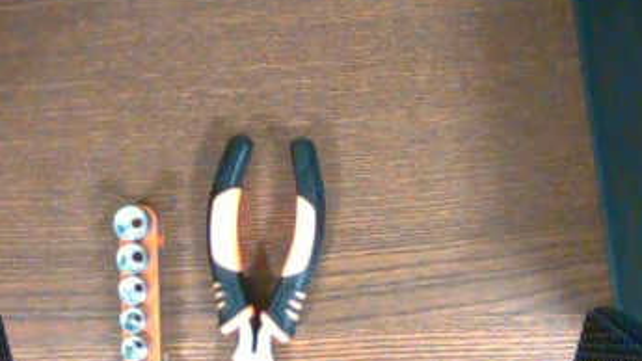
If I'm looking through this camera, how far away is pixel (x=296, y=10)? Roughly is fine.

About 30 cm

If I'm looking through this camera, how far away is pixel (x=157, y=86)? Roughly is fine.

About 30 cm

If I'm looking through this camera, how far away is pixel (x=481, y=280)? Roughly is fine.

About 29 cm

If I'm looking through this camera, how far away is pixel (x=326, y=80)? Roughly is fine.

About 30 cm

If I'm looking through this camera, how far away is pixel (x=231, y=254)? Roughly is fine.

About 28 cm

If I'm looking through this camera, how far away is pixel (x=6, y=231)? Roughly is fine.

About 30 cm

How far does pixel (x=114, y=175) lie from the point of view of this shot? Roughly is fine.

About 30 cm

